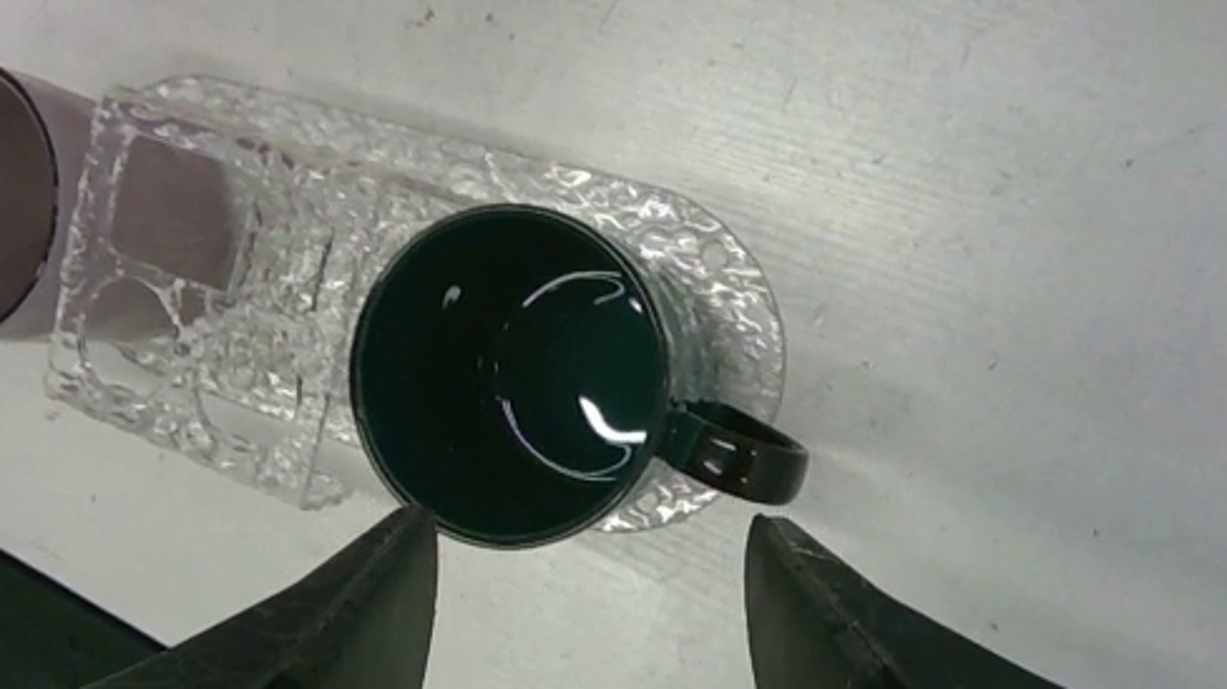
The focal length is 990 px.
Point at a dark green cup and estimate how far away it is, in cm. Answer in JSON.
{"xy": [529, 363], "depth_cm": 33.4}
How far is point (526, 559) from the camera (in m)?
0.348
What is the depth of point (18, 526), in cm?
42.1
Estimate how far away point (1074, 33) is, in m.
0.287
